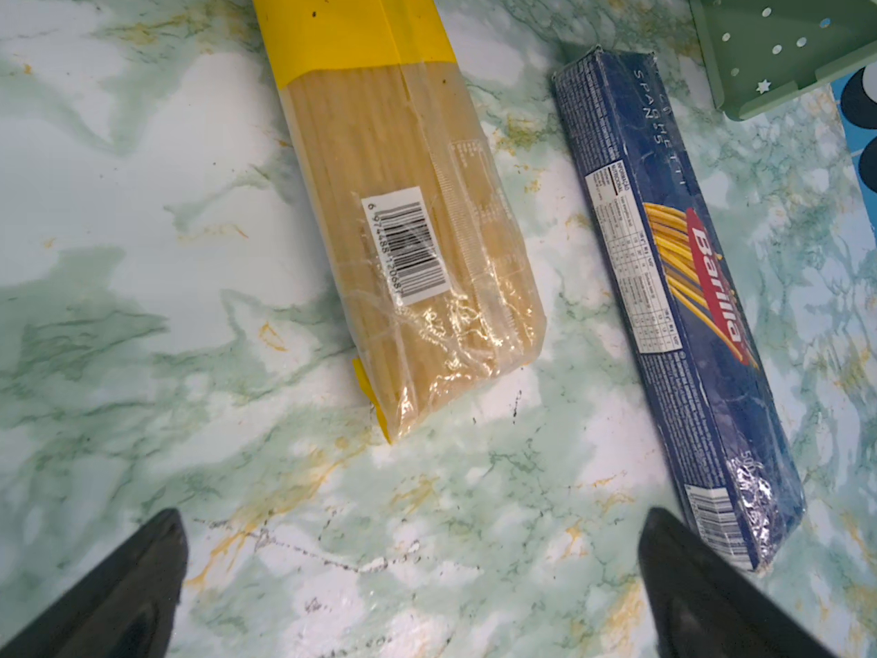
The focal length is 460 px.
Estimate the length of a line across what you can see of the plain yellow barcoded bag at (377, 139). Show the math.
Physical size ≈ 7.5 cm
Edges: (299, 162), (475, 112)
Size in pixels = √((475 − 299)² + (162 − 112)²) = 183 px
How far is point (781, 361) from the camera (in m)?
0.351
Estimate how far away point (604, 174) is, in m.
0.255
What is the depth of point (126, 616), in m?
0.078
